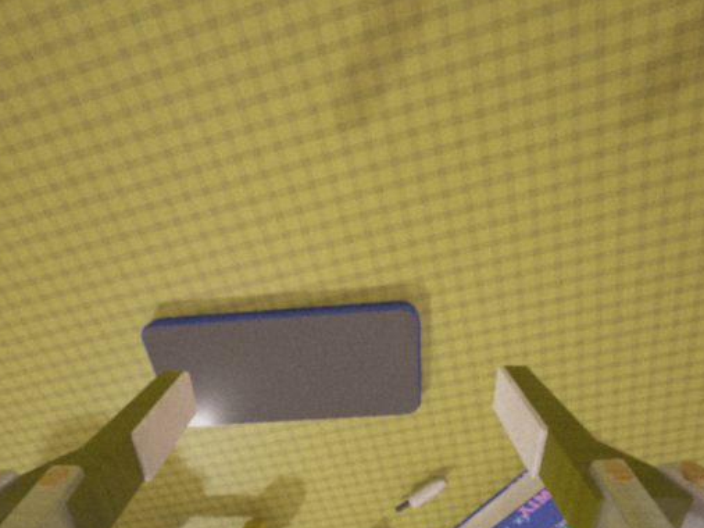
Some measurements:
the phone @ column 295, row 361 z distance from camera (centimetres): 17.0
farther from lens, pixel column 149, row 72 or the plug @ column 424, row 492: plug @ column 424, row 492
estimated depth of pixel column 22, row 64 (centimetres): 13.6
camera-to-pixel column 479, row 238 distance (centimetres): 15.4
